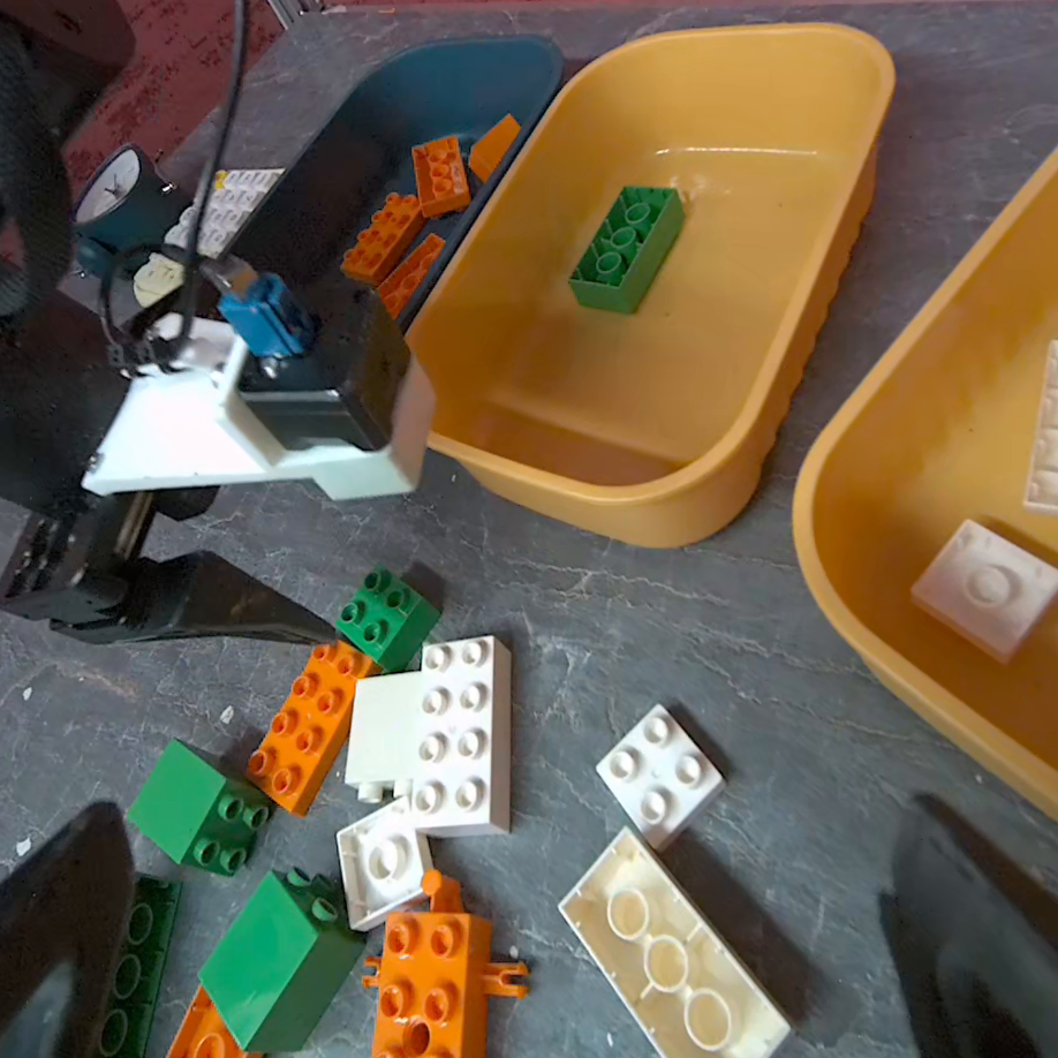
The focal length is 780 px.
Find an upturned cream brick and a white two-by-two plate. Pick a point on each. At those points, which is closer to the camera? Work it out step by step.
Upturned cream brick: pixel (673, 970), depth ≈ 22.6 cm
White two-by-two plate: pixel (658, 775), depth ≈ 26.5 cm
Depths: 22.6 < 26.5
Closer: upturned cream brick
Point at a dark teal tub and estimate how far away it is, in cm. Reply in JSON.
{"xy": [456, 83], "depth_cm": 50.7}
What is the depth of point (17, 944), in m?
0.072
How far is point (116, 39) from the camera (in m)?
0.186
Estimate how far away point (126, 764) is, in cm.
37.0
